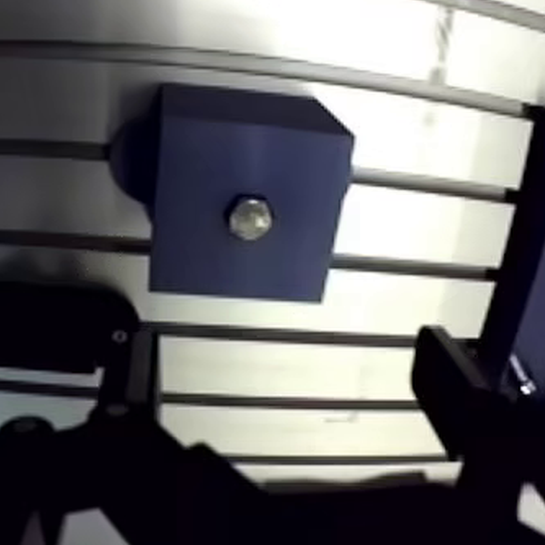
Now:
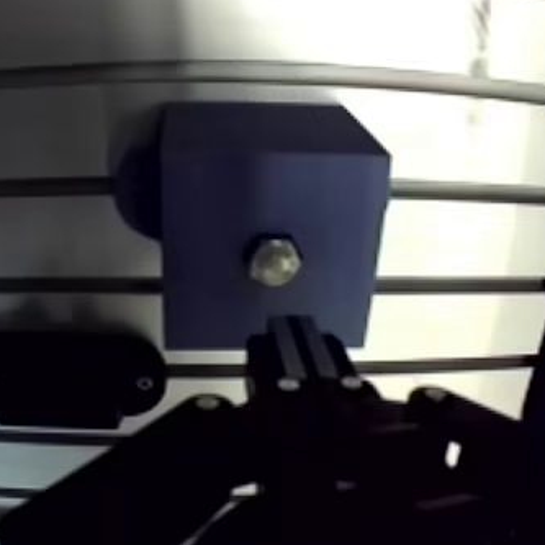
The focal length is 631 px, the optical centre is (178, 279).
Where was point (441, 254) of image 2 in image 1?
[393, 237]
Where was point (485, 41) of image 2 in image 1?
[445, 53]
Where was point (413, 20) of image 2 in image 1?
[383, 30]
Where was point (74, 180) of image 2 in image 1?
[74, 146]
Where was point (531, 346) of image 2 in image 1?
[473, 330]
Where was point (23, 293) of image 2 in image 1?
[16, 246]
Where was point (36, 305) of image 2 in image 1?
[27, 258]
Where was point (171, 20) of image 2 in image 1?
[174, 12]
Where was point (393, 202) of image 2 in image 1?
[353, 186]
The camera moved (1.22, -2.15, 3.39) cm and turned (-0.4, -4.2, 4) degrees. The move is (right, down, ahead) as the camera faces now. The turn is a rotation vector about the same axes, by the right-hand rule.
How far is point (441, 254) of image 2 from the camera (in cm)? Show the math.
Match in image 1: (393, 237)
Lens distortion: too large to triangulate
Depth by eye ≈ 28.3 cm
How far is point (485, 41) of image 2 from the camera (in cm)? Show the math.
Match in image 1: (445, 53)
Lens distortion: too large to triangulate
Depth by eye ≈ 23.3 cm
